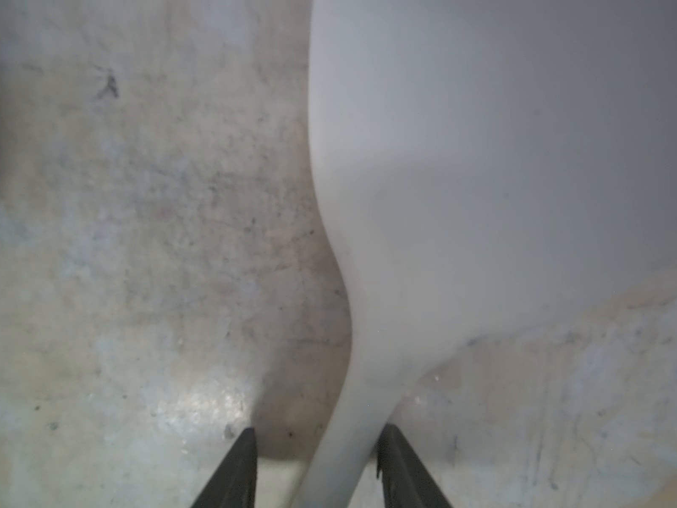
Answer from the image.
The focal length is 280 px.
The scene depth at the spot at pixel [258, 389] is 0.089 metres.
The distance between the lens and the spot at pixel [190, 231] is 0.083 metres.
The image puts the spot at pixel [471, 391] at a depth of 0.093 metres.
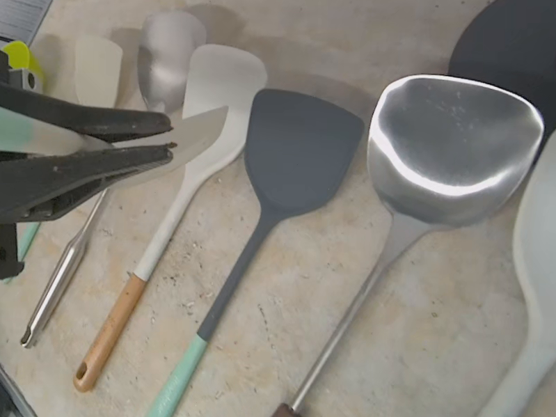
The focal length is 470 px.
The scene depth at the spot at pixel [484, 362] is 0.356 metres.
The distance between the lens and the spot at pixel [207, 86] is 0.456 metres.
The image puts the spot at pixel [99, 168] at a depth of 0.161 metres.
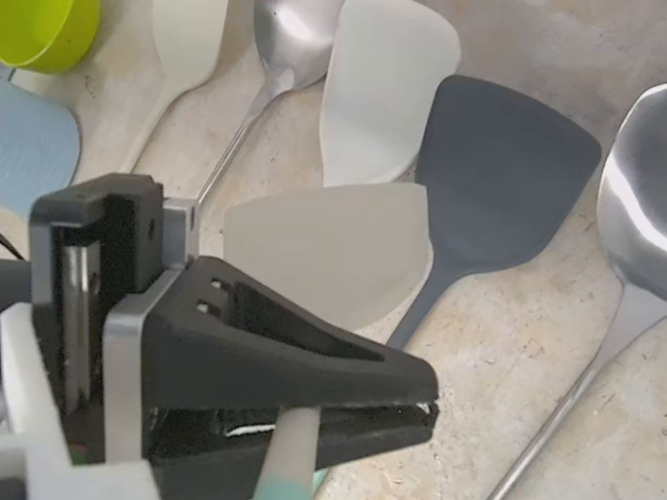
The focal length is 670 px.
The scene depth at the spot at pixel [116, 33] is 0.587 metres.
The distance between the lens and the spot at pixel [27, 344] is 0.135 metres.
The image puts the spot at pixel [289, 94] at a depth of 0.485 metres.
